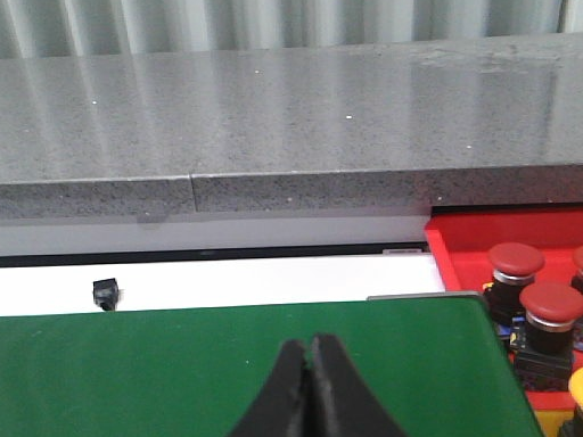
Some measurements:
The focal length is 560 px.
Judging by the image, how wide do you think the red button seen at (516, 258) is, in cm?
3.5
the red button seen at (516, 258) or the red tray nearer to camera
red button
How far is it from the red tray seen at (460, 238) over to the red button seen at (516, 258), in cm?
14.6
